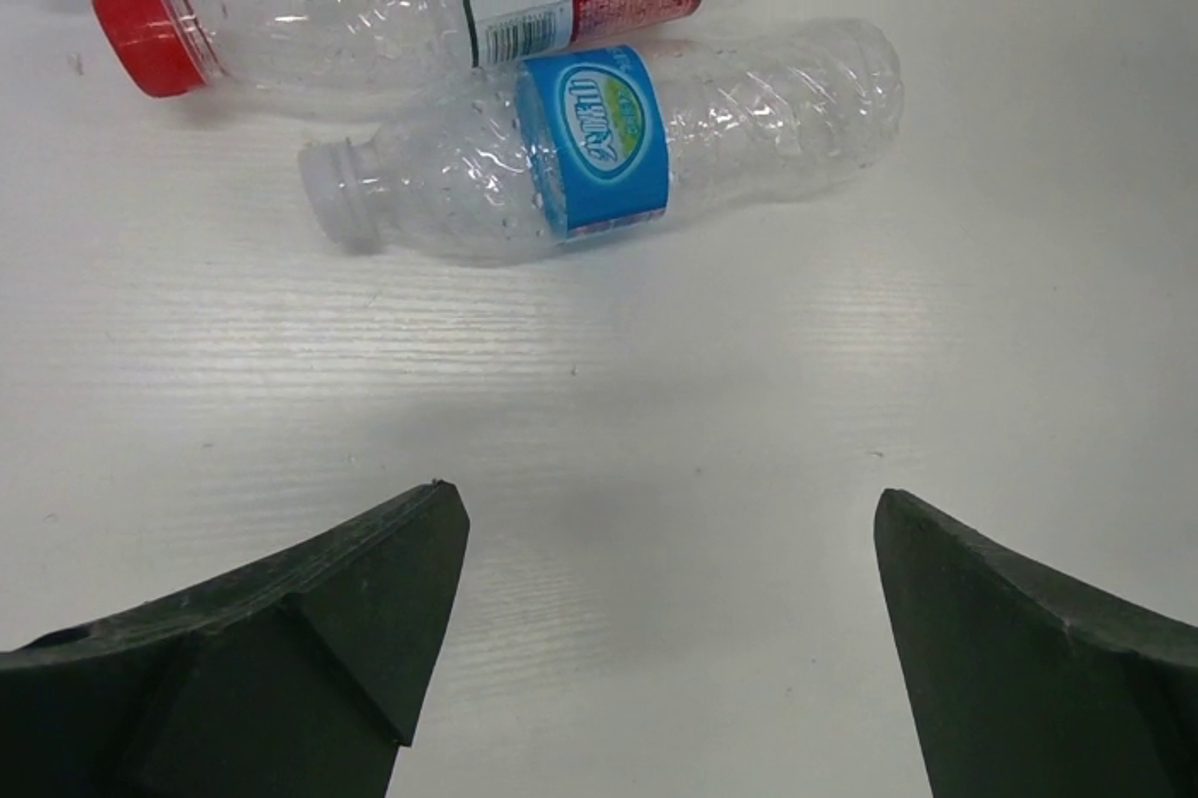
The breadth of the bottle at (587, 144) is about 0.059 meters.
